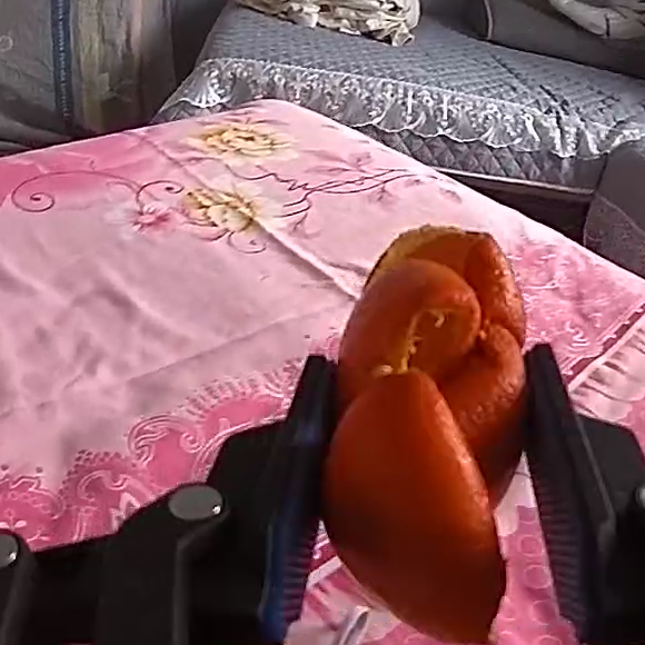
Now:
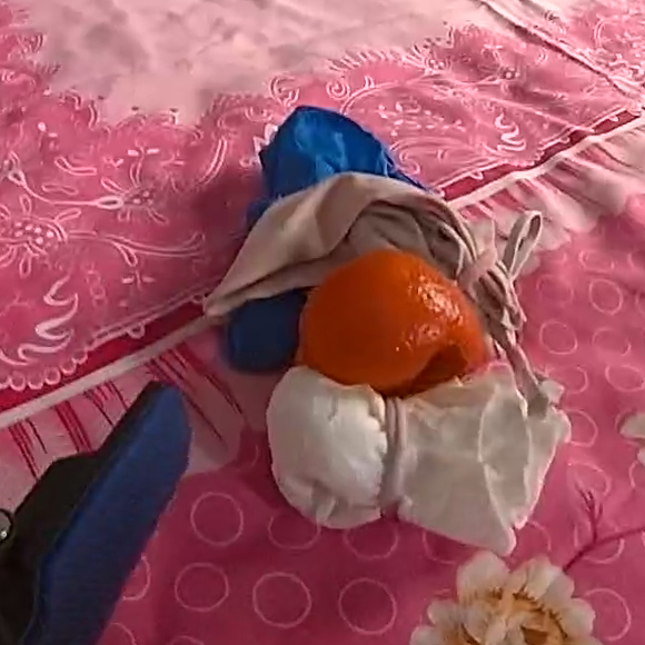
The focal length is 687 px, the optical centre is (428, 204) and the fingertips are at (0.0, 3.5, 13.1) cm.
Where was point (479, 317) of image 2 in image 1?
out of view
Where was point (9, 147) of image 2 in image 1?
out of view
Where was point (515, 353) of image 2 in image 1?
out of view
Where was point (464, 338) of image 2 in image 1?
out of view
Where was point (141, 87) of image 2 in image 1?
[9, 439]
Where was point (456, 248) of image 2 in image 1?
out of view
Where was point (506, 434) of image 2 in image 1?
out of view
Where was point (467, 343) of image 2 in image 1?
out of view
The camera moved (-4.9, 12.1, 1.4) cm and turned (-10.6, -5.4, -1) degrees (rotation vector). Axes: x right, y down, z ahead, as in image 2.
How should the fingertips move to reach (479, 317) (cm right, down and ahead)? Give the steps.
Same point in image 1: out of view, so can't triangulate
Estimated depth ≈ 20.4 cm
Right of the camera = (x - centre x) · depth / focal length = (479 - 428) · 20.4 / 687 = 1.5 cm
Down from the camera = (y - centre y) · depth / focal length = (317 - 204) · 20.4 / 687 = 3.4 cm
From the fingertips = (right, down, depth) - fingertips = (1.5, 3.4, 20.4) - (0.0, 3.5, 13.1) = (1.5, -0.1, 7.3) cm
Between the fingers? no
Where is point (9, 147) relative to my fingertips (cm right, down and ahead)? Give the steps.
Same point in image 1: out of view, so can't triangulate
Estimated depth ≈ 26.4 cm
Right of the camera ≈ -18.7 cm
Down from the camera ≈ -2.6 cm
From the fingertips = (right, down, depth) - fingertips = (-18.7, -2.6, 26.4) - (0.0, 3.5, 13.1) = (-18.7, -6.1, 13.3) cm
Between the fingers? no
